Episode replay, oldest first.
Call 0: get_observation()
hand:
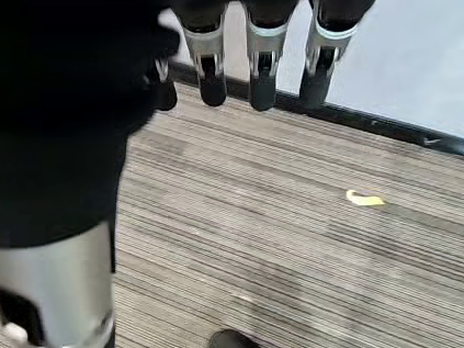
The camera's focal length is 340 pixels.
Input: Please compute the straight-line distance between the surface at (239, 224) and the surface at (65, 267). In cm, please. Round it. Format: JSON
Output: {"answer_cm": 60}
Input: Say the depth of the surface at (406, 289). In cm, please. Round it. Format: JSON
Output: {"answer_cm": 62}
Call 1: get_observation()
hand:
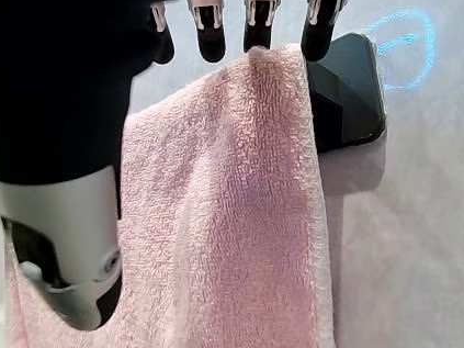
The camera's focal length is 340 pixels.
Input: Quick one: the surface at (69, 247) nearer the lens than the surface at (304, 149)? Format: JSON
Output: {"answer": true}
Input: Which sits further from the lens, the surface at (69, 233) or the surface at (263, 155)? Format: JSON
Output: {"answer": "surface at (263, 155)"}
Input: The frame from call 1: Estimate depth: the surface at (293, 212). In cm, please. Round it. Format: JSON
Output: {"answer_cm": 17}
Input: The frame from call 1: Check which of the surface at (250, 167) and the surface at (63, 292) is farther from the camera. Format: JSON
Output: {"answer": "surface at (250, 167)"}
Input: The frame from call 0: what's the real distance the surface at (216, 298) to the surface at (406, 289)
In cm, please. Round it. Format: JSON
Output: {"answer_cm": 35}
